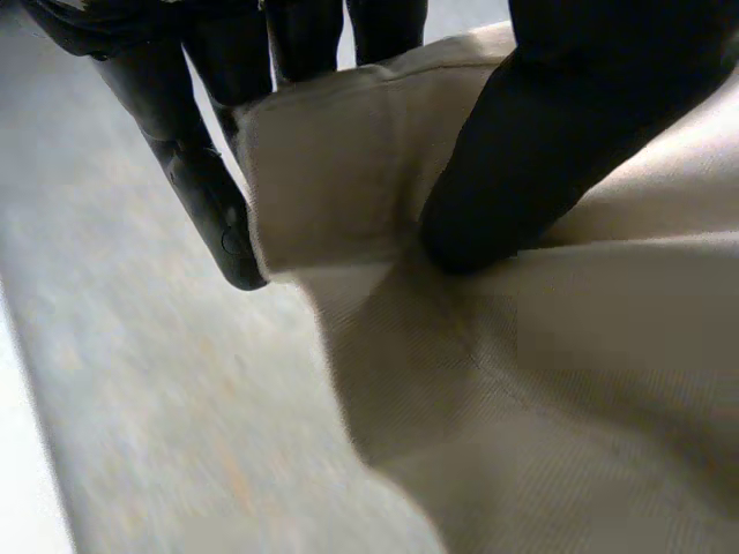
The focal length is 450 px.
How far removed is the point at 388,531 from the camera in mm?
644

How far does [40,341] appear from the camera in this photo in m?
0.743

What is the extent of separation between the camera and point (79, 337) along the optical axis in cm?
74.5

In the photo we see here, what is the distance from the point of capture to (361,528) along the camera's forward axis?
0.649 meters
